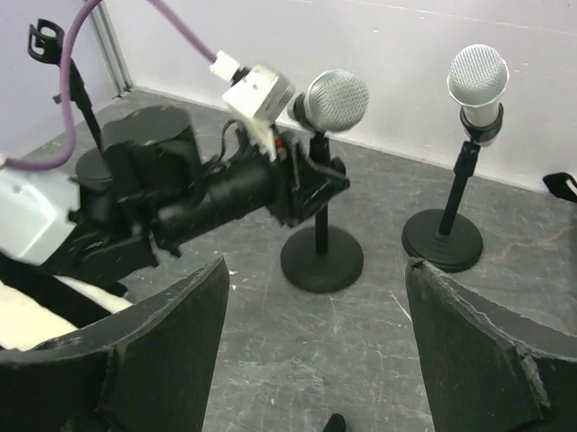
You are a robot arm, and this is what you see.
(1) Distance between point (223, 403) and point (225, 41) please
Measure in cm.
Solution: 64.2 cm
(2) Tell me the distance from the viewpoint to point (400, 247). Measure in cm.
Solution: 56.3 cm
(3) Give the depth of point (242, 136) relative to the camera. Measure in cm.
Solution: 39.4 cm
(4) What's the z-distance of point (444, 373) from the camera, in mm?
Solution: 102 mm
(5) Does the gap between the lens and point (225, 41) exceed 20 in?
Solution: yep
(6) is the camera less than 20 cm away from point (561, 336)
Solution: yep
